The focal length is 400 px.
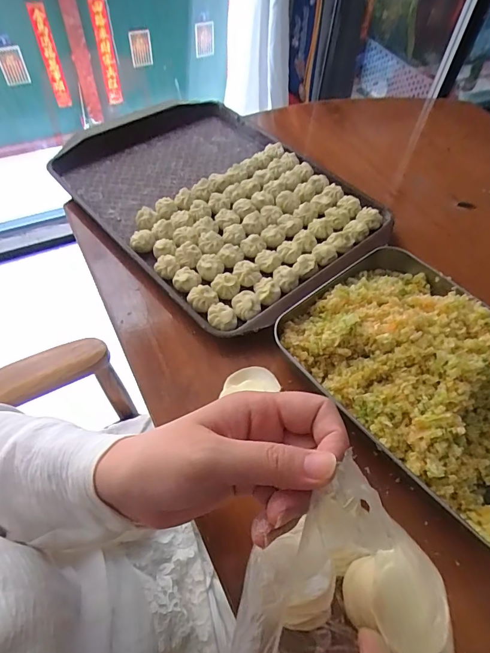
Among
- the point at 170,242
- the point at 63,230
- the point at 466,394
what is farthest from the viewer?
the point at 63,230

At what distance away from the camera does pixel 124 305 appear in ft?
1.418

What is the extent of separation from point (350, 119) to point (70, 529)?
0.753m

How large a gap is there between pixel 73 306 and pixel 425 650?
5.831ft

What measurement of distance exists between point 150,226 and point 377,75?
4.026 ft

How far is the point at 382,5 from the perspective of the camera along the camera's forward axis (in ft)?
3.806

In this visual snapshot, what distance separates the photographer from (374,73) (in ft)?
4.359

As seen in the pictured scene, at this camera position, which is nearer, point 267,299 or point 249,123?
point 267,299

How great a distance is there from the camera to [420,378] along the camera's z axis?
1.094 ft

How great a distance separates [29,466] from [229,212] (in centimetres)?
35.5

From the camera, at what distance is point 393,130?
730 mm

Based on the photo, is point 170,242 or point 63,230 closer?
point 170,242

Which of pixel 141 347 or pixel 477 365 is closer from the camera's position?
pixel 477 365

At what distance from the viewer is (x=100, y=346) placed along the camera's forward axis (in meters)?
0.589

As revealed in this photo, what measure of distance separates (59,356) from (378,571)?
48.9cm

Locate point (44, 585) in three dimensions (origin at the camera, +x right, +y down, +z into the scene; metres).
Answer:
(-0.132, 0.170, 0.265)

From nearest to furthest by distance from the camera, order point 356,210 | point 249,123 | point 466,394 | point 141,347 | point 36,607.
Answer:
point 36,607
point 466,394
point 141,347
point 356,210
point 249,123

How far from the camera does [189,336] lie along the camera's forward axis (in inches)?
15.94

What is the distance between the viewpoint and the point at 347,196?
0.539 meters

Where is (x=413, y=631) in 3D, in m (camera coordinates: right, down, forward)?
(0.101, 0.184, 0.244)

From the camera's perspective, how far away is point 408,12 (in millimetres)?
1076

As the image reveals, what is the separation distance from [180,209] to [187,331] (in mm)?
186

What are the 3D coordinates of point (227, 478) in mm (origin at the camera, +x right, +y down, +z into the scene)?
(-8, 72, 192)
